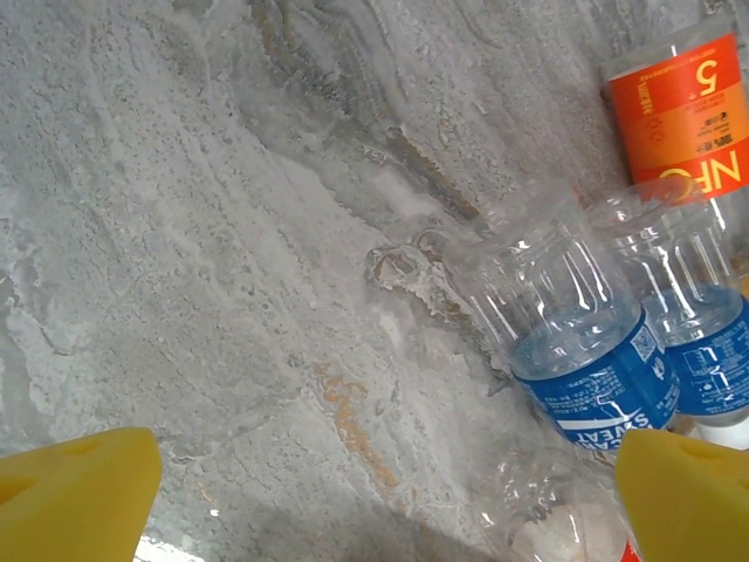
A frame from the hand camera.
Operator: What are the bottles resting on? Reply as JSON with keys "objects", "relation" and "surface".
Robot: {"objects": "bottles", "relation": "on", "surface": "grey marbled surface"}
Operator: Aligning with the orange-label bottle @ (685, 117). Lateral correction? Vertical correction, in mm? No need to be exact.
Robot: Right by 152 millimetres, up by 47 millimetres
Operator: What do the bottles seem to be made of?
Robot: Clear plastic
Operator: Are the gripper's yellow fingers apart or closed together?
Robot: The yellow fingers are wide apart.
